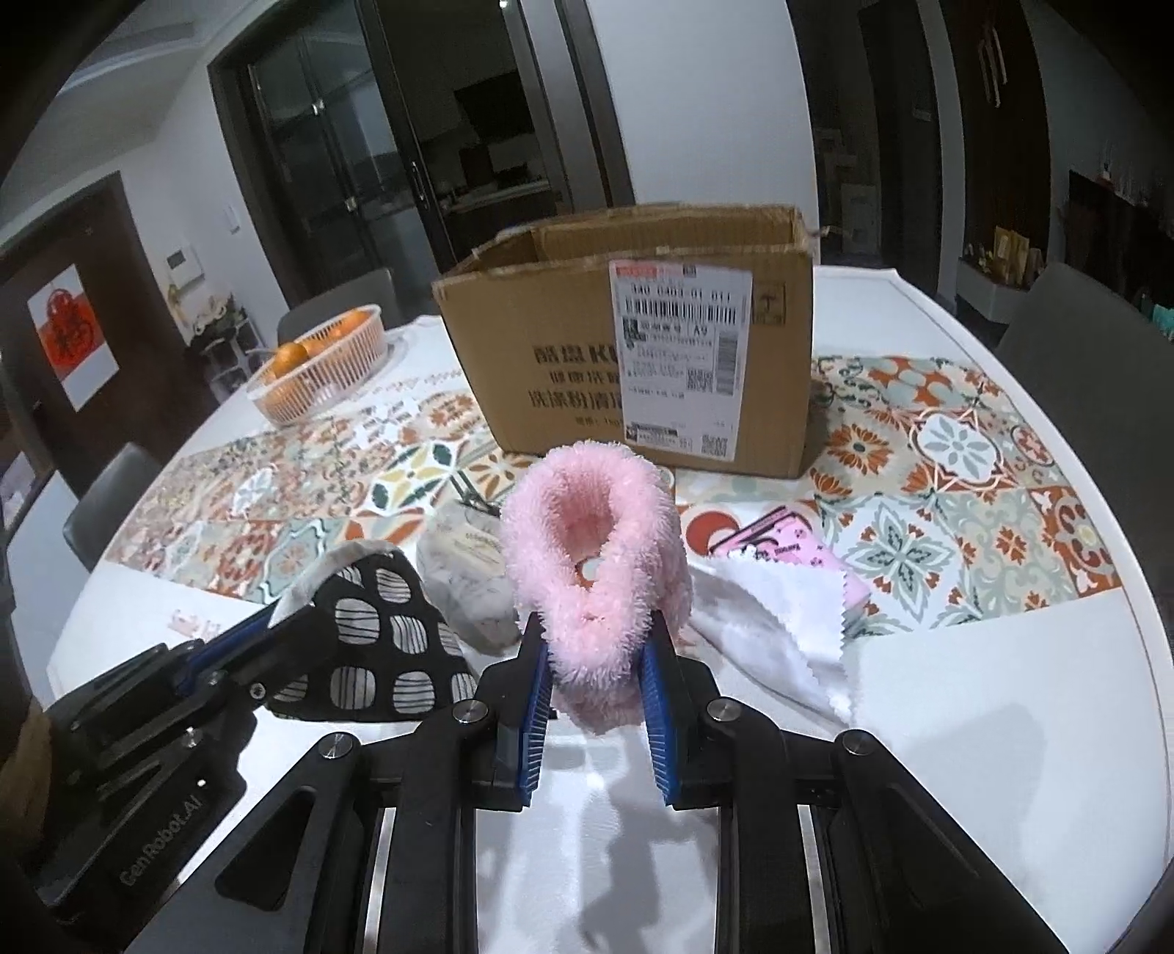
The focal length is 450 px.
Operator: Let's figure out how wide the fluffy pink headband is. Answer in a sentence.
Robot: The physical width of the fluffy pink headband comes out to 1.9 inches.
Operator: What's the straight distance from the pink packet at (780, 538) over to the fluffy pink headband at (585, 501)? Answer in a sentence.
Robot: Between the pink packet at (780, 538) and the fluffy pink headband at (585, 501), the distance is 4.8 inches.
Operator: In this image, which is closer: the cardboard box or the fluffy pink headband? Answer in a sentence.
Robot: Of the fluffy pink headband and the cardboard box, the one nearer the lens is the fluffy pink headband.
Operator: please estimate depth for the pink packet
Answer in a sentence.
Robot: Looking through the camera, the pink packet is about 8.5 inches away.
